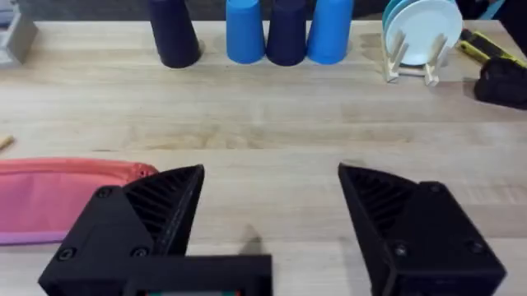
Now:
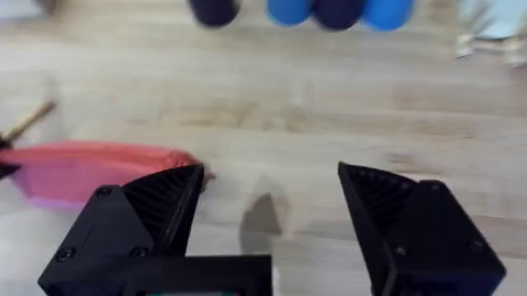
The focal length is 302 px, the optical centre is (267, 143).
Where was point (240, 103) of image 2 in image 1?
[204, 127]
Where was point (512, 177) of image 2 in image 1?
[451, 170]
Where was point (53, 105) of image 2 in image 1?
[13, 140]
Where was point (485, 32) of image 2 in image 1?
[407, 61]
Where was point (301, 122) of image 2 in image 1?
[262, 139]
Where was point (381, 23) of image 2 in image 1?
[323, 58]
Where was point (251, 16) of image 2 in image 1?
[212, 58]
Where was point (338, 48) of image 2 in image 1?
[289, 79]
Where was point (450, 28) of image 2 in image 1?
[379, 61]
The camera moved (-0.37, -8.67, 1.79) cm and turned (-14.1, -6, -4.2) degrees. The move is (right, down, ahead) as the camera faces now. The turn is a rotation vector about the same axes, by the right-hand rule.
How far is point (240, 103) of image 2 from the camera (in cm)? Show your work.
Same point in image 1: (204, 127)
Lens distortion: small
Without the rotation = (204, 127) rotated by (14.1, 6, 4.2) degrees = (239, 47)
Disparity in y = 47 - 103 = -56 px
Pixels from centre = 47 - 143 = -96 px
Depth = (focal length * move down - pixels from centre * move ahead) / disparity = (302 * (-8.67) - (-96) * 1.79) / (-56) = (-2618.34 - (-171.84)) / (-56) = -2446.5 / (-56) = 43.7 cm
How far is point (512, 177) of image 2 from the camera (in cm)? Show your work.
Same point in image 1: (451, 170)
Lens distortion: small
Without the rotation = (451, 170) rotated by (14.1, 6, 4.2) degrees = (498, 110)
Disparity in y = 110 - 177 = -67 px
Pixels from centre = 110 - 143 = -33 px
Depth = (focal length * move down - pixels from centre * move ahead) / disparity = (302 * (-8.67) - (-33) * 1.79) / (-67) = (-2618.34 - (-59.07)) / (-67) = -2559.27 / (-67) = 38.2 cm
